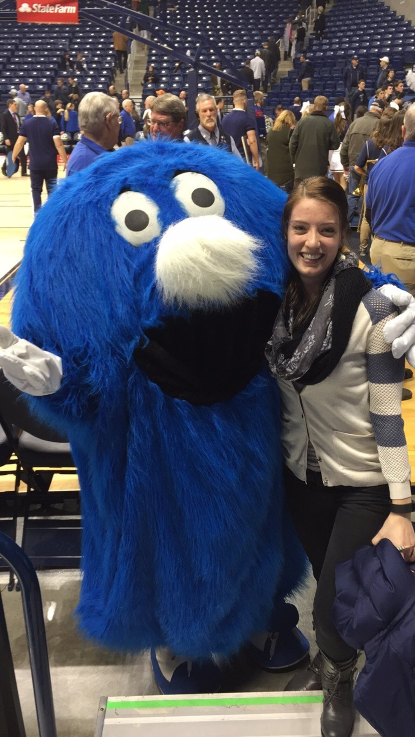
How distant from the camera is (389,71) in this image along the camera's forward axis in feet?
45.7

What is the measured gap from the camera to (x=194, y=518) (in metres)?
1.55

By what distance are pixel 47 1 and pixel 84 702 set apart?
380 inches

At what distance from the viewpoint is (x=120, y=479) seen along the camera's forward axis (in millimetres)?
1588

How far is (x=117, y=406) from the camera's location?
4.91 feet

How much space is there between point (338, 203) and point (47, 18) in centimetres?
922

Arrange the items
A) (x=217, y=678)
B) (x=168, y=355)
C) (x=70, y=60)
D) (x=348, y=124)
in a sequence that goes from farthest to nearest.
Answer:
(x=70, y=60)
(x=348, y=124)
(x=217, y=678)
(x=168, y=355)

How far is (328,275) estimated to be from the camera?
1501mm

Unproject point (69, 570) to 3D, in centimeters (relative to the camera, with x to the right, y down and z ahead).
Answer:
(-51, 75, 249)

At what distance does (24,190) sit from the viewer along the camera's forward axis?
36.7ft

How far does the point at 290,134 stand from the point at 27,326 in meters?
7.08

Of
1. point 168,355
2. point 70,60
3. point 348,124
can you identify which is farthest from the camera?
point 70,60

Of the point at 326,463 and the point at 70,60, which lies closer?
the point at 326,463

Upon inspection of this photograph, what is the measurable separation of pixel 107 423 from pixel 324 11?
22.7 metres

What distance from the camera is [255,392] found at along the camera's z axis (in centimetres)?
155

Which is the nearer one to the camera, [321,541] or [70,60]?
[321,541]

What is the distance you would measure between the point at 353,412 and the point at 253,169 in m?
0.68

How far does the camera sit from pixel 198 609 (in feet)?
5.35

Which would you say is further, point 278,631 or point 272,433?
point 278,631

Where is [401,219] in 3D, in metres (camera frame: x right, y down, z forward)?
(1.00, -0.77, 3.47)

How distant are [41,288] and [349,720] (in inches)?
50.5

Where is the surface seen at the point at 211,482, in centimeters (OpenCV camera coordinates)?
(1, 26, 153)

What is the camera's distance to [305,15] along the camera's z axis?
20172 millimetres
